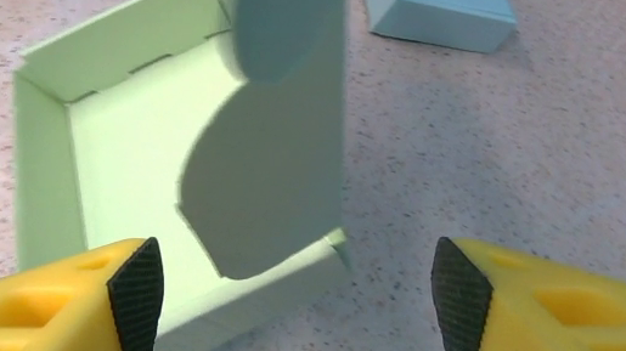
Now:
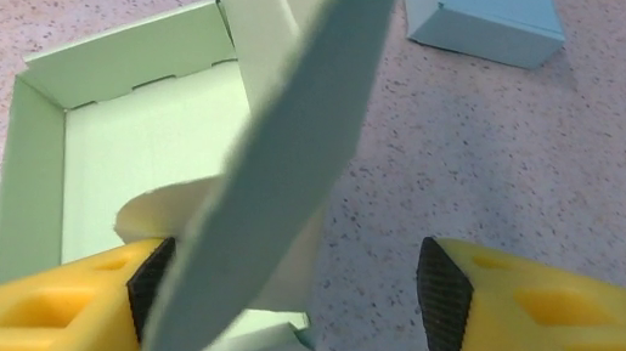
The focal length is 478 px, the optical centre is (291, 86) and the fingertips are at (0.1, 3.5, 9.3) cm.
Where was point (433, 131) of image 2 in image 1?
[400, 117]
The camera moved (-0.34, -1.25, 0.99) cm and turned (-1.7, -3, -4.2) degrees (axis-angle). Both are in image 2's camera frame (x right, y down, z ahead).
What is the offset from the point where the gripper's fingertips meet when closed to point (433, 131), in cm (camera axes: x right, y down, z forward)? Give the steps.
Match in image 1: (400, 117)
Lens distortion: small
Without the rotation = (400, 117) rotated by (1.7, 3, 4.2) degrees = (424, 112)
Parallax in y = 112 - 131 = -19 px
Pixels from centre = 112 - 86 = 26 px
Depth = (focal length · move down - pixels from centre · move ahead) / parallax = (478 · (-1.25) - 26 · 0.99) / (-19) = (-597.5 - 25.74) / (-19) = -623.24 / (-19) = 32.8 cm
Right of the camera = (x - centre x) · depth / focal length = (433 - 291) · 32.8 / 478 = 9.7 cm
Down from the camera = (y - centre y) · depth / focal length = (131 - 86) · 32.8 / 478 = 3.1 cm
Offset = (right, down, depth) - fingertips = (9.7, 3.1, 32.8) - (0.1, 3.5, 9.3) = (9.6, -0.4, 23.5) cm
Would closing now pinch that exact spot? no
